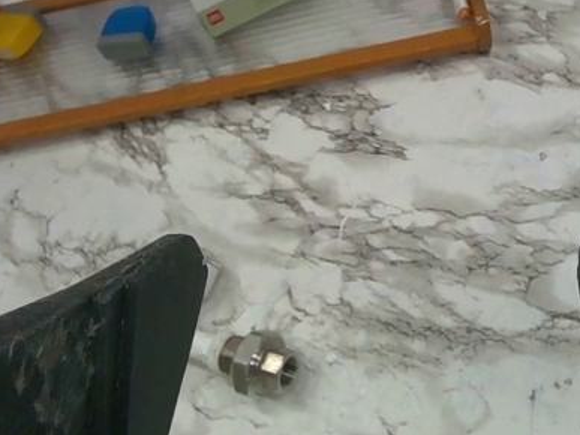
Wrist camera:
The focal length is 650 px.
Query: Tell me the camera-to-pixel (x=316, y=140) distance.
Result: That's 53.5 centimetres.
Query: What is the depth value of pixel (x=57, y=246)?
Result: Estimated at 55.9 centimetres.
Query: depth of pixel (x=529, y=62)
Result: Somewhere near 50.9 centimetres.
